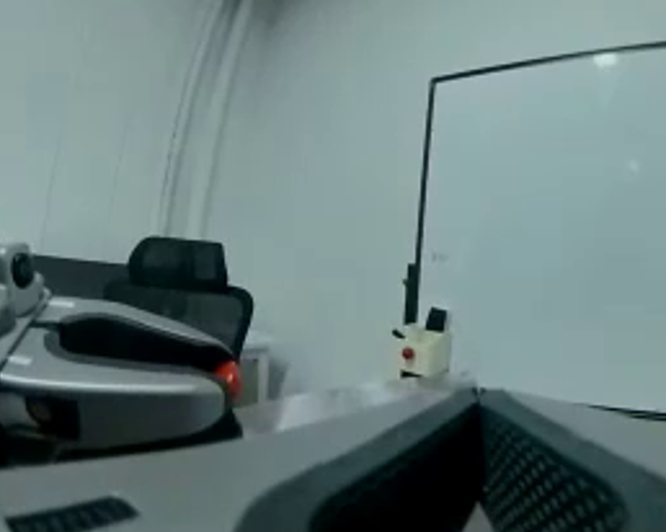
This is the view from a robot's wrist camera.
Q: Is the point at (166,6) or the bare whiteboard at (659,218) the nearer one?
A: the bare whiteboard at (659,218)
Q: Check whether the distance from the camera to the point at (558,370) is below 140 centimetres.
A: yes
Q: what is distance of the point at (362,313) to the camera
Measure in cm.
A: about 166.2 centimetres
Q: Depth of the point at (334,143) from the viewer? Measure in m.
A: about 1.831 metres
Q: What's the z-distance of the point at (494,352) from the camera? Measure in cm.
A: about 92.6 centimetres
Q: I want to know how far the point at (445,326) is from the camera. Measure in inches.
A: about 40.2 inches
